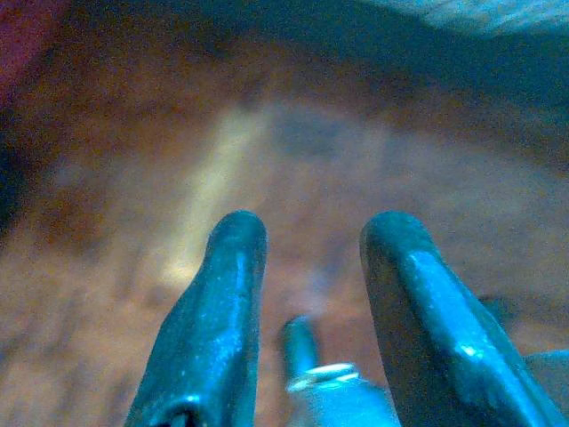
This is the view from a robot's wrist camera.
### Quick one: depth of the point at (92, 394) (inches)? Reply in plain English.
23.7 in from the camera.

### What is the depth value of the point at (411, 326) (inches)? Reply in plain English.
The camera is 2.6 in from the point at (411, 326).

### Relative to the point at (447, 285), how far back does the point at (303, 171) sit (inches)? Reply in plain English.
The point at (303, 171) sits 23.2 in further back.

